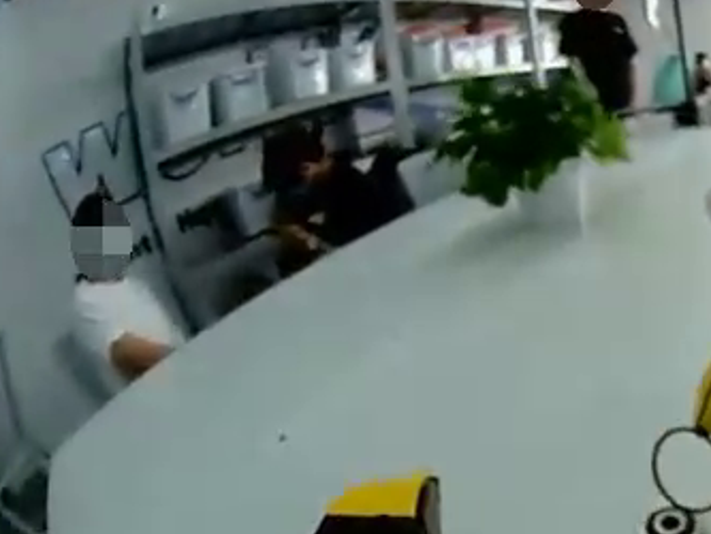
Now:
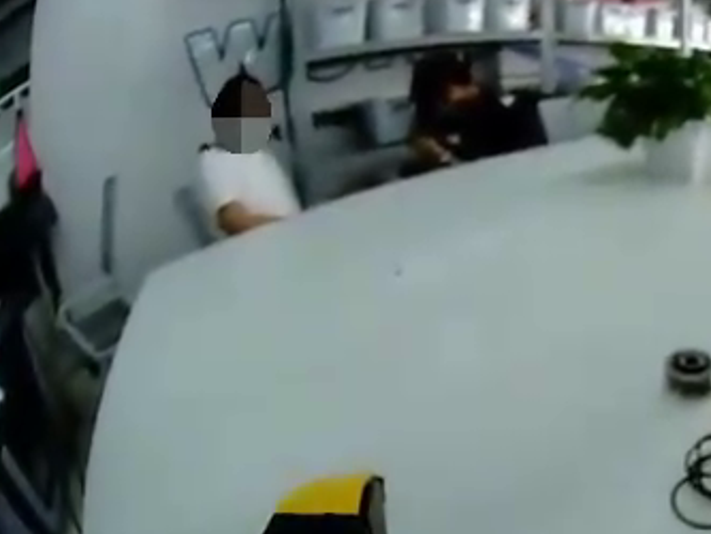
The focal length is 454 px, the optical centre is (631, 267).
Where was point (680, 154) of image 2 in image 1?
[562, 200]
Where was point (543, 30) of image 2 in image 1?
[391, 80]
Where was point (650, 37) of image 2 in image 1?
[501, 65]
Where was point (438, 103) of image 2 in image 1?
[294, 183]
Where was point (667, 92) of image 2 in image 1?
[532, 135]
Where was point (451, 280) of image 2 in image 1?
[341, 439]
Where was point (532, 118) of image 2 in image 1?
[395, 182]
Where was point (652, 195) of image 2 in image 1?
[541, 256]
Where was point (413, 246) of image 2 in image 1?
[290, 389]
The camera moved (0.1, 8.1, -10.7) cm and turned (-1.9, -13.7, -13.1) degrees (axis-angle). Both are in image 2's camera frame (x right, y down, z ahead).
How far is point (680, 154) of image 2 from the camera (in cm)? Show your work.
In image 1: (562, 200)
Lens distortion: small
Corrected for the turn = (562, 200) rotated by (1.9, 13.7, 13.1) degrees = (689, 183)
Shift in y = 183 − 154 = 29 px
Pixels from centre = 183 − 267 = -84 px
Depth = (focal length × move down − pixels from centre × move ahead) / shift = (454 × 8.1 − (-84) × (-10.7)) / 29 = (3677.4 − 898.8) / 29 = 2778.6 / 29 = 95.8 cm
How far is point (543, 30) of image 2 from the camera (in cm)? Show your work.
In image 1: (391, 80)
Lens distortion: too large to triangulate
Estimated depth ≈ 230.6 cm
